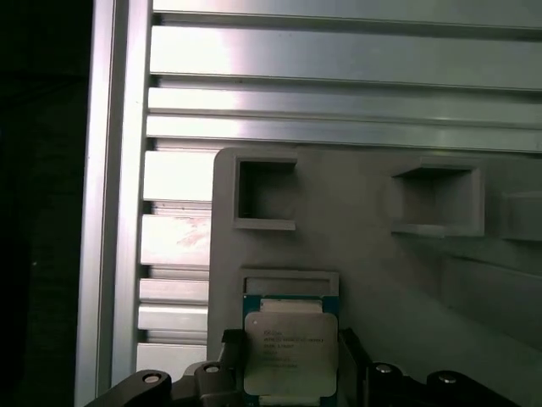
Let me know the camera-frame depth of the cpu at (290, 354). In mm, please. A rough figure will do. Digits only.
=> 151
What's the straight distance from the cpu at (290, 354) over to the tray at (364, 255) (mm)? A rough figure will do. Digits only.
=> 80
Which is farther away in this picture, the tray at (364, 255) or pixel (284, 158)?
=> tray at (364, 255)
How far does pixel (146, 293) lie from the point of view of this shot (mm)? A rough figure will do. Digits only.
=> 209
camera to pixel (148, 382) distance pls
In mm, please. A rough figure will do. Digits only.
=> 101
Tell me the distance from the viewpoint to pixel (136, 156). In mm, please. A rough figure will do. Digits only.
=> 210
